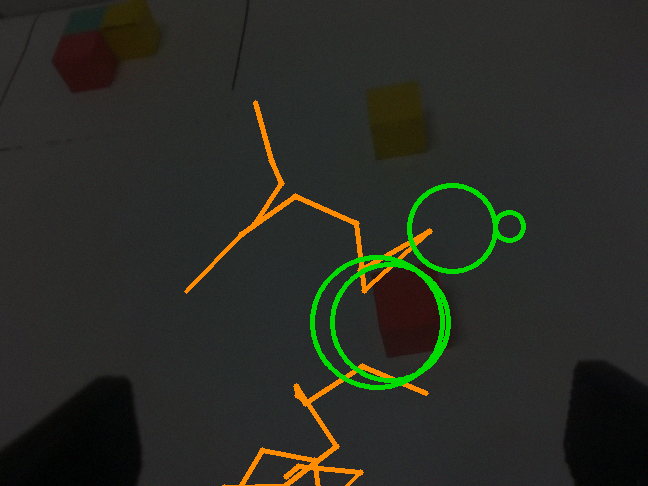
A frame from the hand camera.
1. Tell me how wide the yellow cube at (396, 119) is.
3.9 cm
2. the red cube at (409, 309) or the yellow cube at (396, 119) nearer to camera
The red cube
